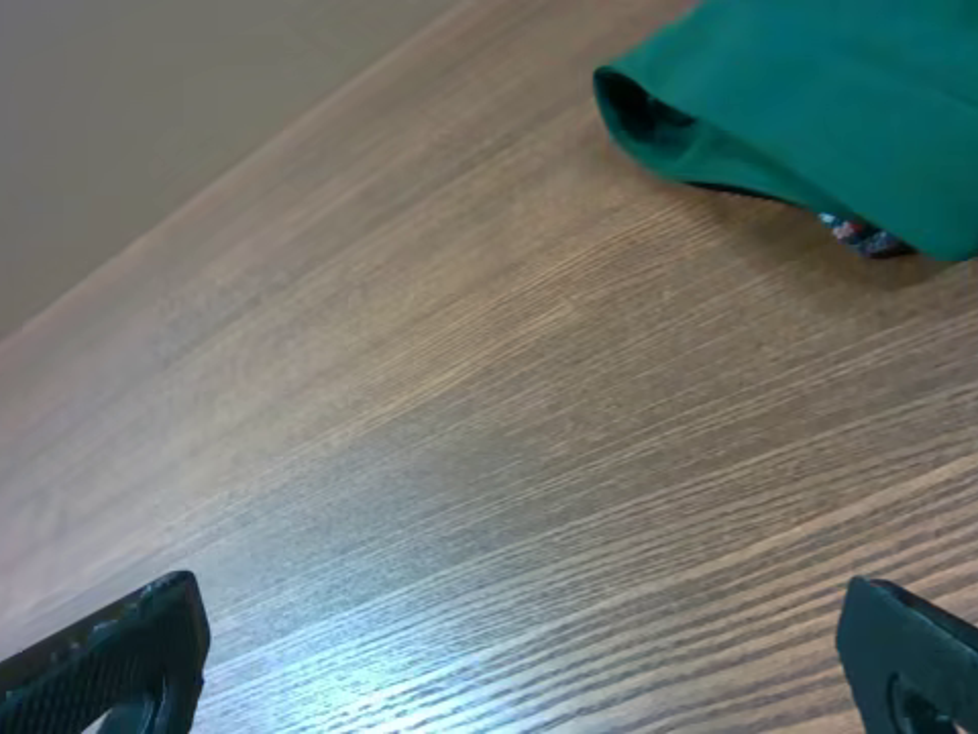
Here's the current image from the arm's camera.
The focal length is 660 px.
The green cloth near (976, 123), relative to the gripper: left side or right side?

right

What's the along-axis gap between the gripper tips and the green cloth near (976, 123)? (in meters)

0.124

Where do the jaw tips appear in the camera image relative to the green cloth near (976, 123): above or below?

below

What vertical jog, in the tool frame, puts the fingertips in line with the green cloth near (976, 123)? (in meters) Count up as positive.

0.057

